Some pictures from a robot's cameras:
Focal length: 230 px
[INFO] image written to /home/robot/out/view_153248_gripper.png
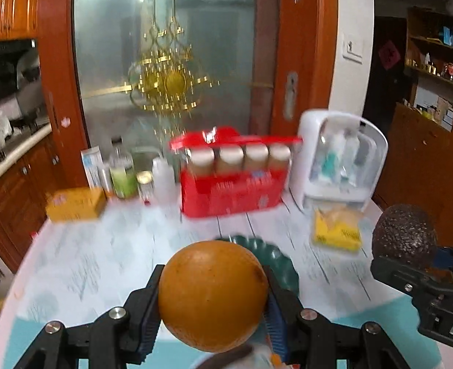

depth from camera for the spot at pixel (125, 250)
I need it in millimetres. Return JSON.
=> {"value_mm": 486}
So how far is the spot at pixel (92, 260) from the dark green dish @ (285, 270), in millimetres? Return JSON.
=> {"value_mm": 447}
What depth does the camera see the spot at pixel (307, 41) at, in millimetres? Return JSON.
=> {"value_mm": 556}
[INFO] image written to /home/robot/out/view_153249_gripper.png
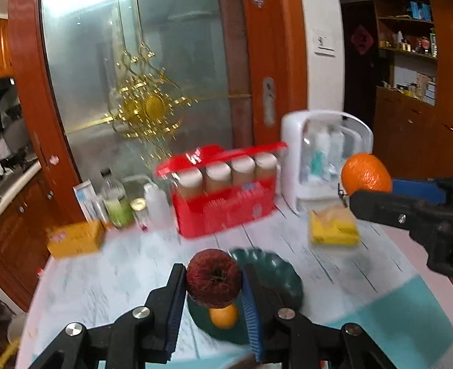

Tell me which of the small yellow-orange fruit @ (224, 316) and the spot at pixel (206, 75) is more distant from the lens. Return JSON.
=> {"value": "spot at pixel (206, 75)"}
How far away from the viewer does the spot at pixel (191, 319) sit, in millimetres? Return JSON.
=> {"value_mm": 388}
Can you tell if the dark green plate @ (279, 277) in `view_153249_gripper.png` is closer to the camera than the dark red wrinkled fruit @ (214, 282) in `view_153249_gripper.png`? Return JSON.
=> {"value": false}
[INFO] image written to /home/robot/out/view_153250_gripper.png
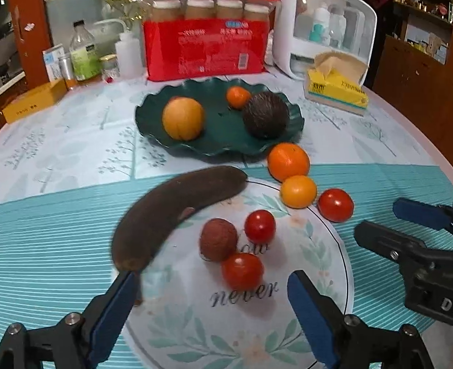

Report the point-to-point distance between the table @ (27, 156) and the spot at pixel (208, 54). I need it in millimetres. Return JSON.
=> {"value_mm": 411}
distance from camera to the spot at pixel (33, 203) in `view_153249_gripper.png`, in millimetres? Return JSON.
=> {"value_mm": 1238}
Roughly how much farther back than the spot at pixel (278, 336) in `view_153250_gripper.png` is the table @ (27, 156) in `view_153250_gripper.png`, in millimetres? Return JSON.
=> {"value_mm": 137}
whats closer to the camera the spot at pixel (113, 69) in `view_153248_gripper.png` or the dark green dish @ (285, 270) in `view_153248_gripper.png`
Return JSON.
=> {"value": "dark green dish @ (285, 270) in `view_153248_gripper.png`"}
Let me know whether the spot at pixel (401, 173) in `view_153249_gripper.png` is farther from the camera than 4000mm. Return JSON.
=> {"value": false}
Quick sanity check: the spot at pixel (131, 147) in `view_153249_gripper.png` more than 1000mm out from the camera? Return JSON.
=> {"value": false}
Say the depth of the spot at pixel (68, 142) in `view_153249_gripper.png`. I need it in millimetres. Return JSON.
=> {"value_mm": 577}
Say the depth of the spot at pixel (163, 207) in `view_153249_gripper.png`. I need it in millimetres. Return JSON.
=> {"value_mm": 625}
